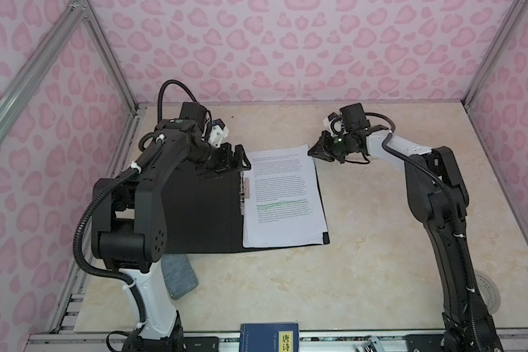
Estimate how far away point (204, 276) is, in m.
0.862
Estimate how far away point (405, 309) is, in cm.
81.9
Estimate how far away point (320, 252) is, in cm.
89.7
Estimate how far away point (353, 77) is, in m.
1.188
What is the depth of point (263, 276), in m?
0.860
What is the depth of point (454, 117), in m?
1.210
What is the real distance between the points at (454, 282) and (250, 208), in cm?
51.9
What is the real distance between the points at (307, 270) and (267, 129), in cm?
47.5
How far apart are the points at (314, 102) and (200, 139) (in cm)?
59.2
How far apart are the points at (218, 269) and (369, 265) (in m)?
0.376
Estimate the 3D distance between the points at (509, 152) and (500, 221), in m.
0.239
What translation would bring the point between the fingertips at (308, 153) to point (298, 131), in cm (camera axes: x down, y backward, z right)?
-6.8, -8.7, -2.6
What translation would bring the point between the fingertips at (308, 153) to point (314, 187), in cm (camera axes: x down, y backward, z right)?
9.4, 6.6, 1.3
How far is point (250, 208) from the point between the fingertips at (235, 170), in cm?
11.9
